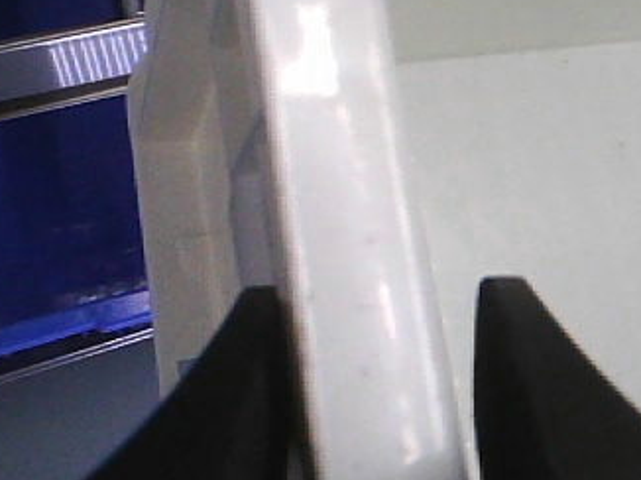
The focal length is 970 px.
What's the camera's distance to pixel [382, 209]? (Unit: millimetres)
112 millimetres.
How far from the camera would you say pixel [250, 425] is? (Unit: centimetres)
9 centimetres.
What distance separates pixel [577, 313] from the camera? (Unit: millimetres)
337 millimetres.
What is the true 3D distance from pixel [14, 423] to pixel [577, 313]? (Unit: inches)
38 inches.
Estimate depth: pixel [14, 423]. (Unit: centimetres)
119 centimetres.
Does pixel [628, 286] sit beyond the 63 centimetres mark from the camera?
No.
